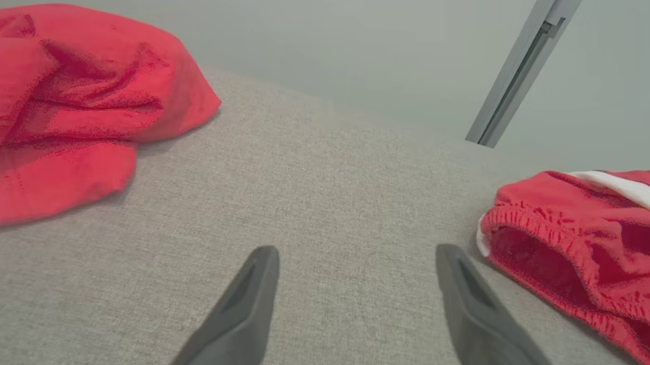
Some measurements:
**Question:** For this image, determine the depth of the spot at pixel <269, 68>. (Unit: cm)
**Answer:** approx. 70.5 centimetres

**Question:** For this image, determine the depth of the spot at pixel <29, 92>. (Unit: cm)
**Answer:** approx. 20.8 centimetres

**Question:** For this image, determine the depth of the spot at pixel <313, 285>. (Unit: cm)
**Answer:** approx. 20.9 centimetres

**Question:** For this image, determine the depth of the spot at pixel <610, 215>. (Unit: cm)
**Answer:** approx. 25.0 centimetres

